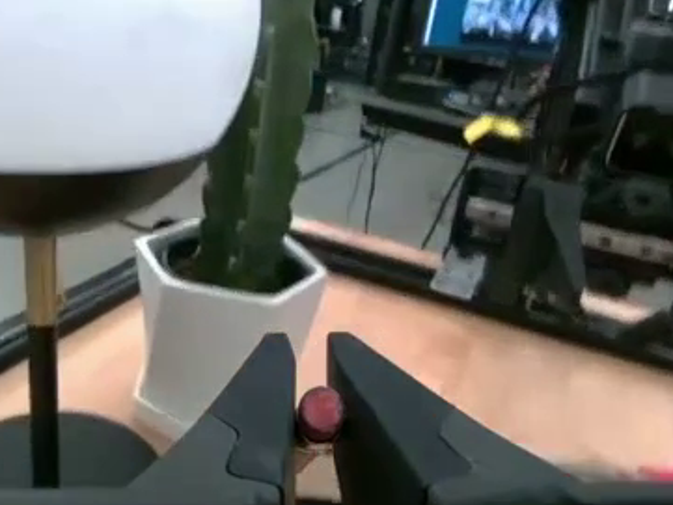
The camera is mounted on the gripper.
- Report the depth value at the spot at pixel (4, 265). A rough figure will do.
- 244 cm
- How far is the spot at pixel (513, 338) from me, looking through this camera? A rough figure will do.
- 72 cm
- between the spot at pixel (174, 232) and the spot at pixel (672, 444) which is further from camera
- The spot at pixel (672, 444)
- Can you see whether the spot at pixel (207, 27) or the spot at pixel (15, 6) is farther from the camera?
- The spot at pixel (207, 27)
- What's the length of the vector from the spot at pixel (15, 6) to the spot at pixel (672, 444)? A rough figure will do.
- 61 cm
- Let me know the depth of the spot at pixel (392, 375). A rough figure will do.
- 9 cm
